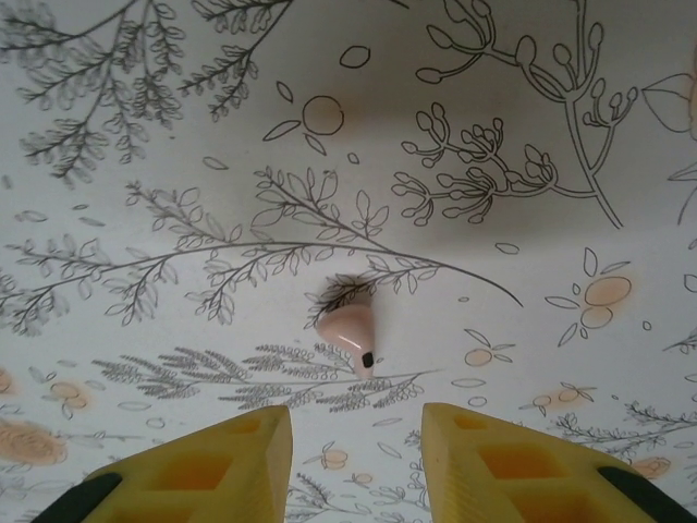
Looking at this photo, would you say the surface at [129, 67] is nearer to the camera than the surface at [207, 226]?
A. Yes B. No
A. Yes
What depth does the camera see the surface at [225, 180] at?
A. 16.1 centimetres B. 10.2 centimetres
B. 10.2 centimetres
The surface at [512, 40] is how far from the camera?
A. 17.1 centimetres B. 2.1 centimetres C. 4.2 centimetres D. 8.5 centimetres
D. 8.5 centimetres
